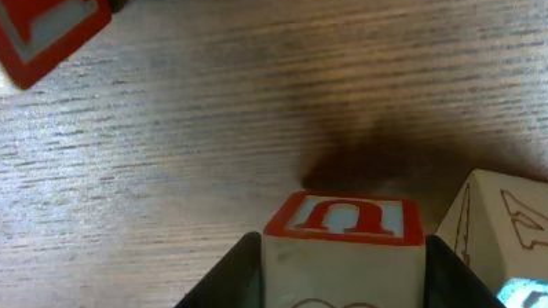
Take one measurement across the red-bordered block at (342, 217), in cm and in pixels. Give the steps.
True size ≈ 2.9 cm
Endpoints: (277, 213), (420, 223)
Size in pixels = sqrt((420 - 277)^2 + (223 - 213)^2) = 143 px
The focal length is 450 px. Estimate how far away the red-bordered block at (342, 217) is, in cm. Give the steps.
Distance from the camera = focal length * true size / size in pixels = 450 * 2.9 / 143 = 9.1 cm
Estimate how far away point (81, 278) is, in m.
0.132
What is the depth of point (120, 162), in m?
0.108
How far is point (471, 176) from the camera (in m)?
0.106
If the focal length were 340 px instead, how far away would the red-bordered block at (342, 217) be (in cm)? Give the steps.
Distance from the camera = focal length * true size / size in pixels = 340 * 2.9 / 143 = 6.9 cm
